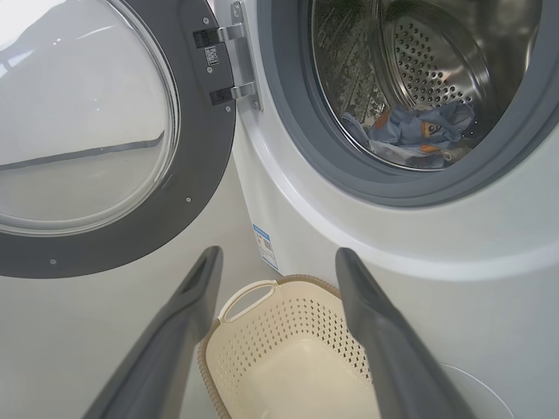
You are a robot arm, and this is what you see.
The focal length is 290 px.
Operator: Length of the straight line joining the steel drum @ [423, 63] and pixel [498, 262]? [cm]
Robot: 50.7 centimetres
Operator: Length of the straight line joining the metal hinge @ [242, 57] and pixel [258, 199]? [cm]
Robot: 25.1 centimetres
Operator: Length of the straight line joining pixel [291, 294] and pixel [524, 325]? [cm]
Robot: 33.2 centimetres
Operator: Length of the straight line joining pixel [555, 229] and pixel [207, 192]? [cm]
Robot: 44.0 centimetres
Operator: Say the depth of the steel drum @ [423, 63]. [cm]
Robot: 61.1 centimetres
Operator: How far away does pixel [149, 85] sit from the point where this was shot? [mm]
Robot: 388 millimetres
